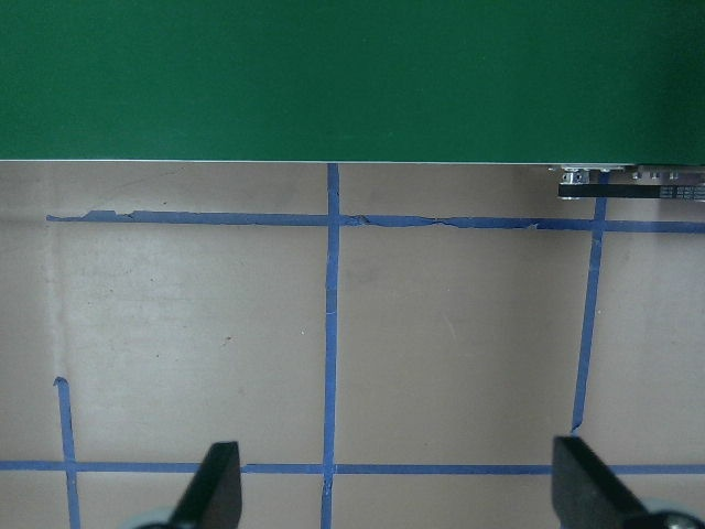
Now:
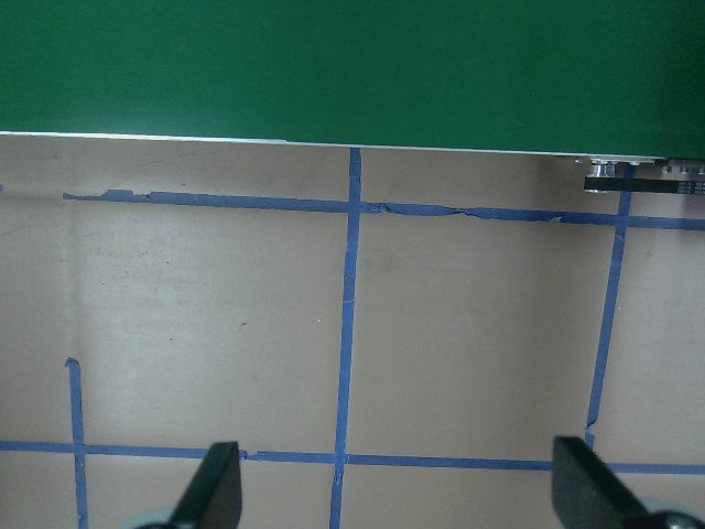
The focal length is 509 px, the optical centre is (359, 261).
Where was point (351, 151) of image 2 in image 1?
[329, 166]
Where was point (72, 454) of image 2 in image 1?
[63, 472]
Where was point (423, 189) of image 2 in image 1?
[401, 200]
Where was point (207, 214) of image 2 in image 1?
[189, 231]
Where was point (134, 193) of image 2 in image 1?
[117, 213]
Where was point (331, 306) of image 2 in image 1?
[314, 319]
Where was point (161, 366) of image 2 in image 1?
[148, 382]
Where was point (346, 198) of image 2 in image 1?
[325, 212]
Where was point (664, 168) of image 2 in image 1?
[635, 173]
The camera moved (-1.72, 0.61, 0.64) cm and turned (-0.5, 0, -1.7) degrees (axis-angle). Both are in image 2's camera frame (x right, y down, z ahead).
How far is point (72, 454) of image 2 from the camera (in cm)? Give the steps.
Same point in image 1: (63, 472)
Lens distortion: small
Without the rotation = (63, 472) rotated by (0.5, 0, 1.7) degrees = (58, 458)
Disparity in x = 58 − 72 = -14 px
Pixels from centre = 58 − 359 = -301 px
Depth = (focal length × move right − pixels from centre × move ahead) ÷ disparity = (509 × (-1.72) − (-301) × 0.64) ÷ (-14) = (-875.48 − (-192.64)) ÷ (-14) = -682.84 ÷ (-14) = 48.8 cm
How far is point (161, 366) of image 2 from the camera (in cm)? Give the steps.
Same point in image 1: (148, 382)
Lens distortion: small
Without the rotation = (148, 382) rotated by (0.5, 0, 1.7) degrees = (145, 371)
Disparity in x = 145 − 161 = -16 px
Pixels from centre = 145 − 359 = -214 px
Depth = (focal length × move right − pixels from centre × move ahead) ÷ disparity = (509 × (-1.72) − (-214) × 0.64) ÷ (-16) = (-875.48 − (-136.96)) ÷ (-16) = -738.52 ÷ (-16) = 46.2 cm
